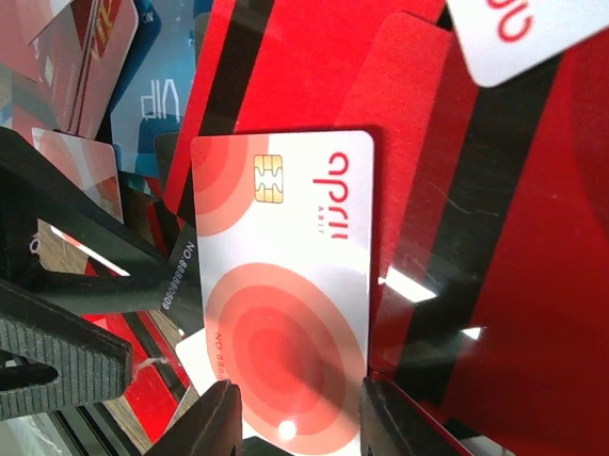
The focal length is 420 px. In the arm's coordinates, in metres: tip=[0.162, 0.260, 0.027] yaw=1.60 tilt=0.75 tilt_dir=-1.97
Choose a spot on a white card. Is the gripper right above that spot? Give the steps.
White card: pixel (508, 36)
Going straight down, the gripper lands at: (323, 392)
Error right in the image ≈ 0.037 m
Error up in the image ≈ 0.072 m
Image right, in the arm's axes = (cos(yaw), sin(yaw)) = (cos(1.60), sin(1.60)) = (-0.029, 1.000)
Image up, in the arm's axes = (-sin(yaw), cos(yaw)) = (-1.000, -0.029)
Move = error right × image right + error up × image up = 0.037 × (-0.029, 1.000) + 0.072 × (-1.000, -0.029) = (-0.073, 0.035) m
New position = tip + move = (0.162, 0.260) + (-0.073, 0.035) = (0.089, 0.295) m
Length of the move = √((-0.073)² + 0.035²) = 0.081 m
Lined up (within 0.02 m)? 0.081 ≥ 0.02, so no
